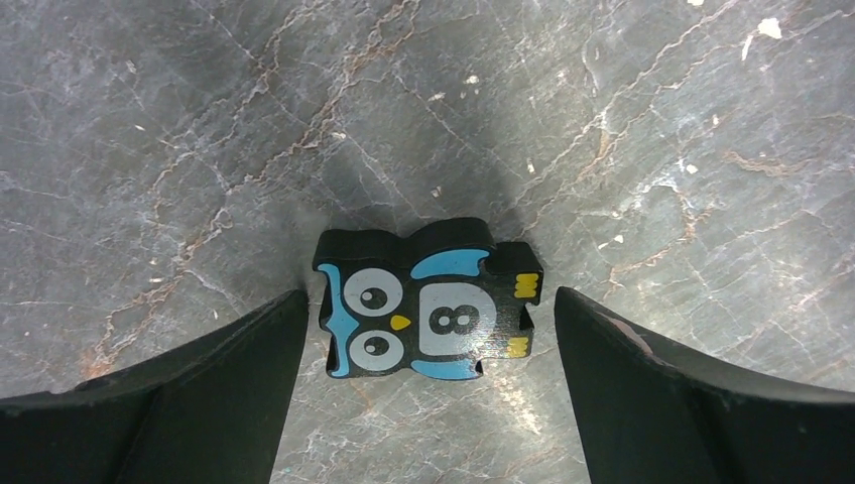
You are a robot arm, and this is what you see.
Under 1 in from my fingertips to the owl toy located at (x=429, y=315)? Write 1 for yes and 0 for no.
1

